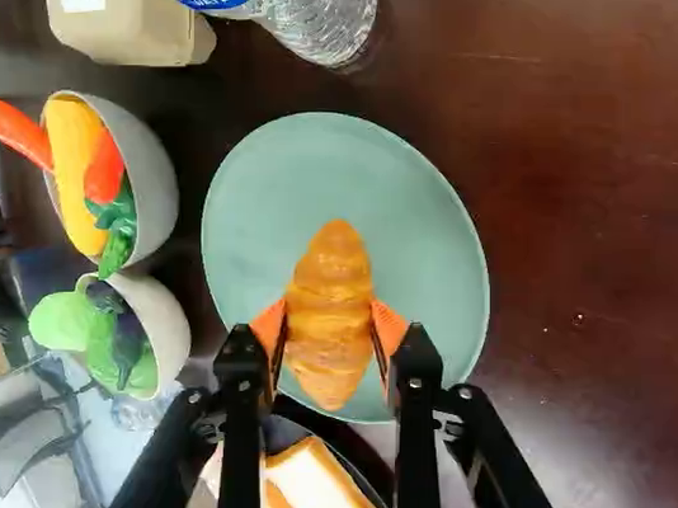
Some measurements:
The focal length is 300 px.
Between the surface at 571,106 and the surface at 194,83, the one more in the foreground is the surface at 571,106.
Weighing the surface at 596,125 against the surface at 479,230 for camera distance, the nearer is the surface at 596,125.
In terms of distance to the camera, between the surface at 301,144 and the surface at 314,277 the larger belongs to the surface at 301,144.
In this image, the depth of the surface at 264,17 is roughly 14.1 cm.
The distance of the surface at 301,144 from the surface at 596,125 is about 16.5 cm.
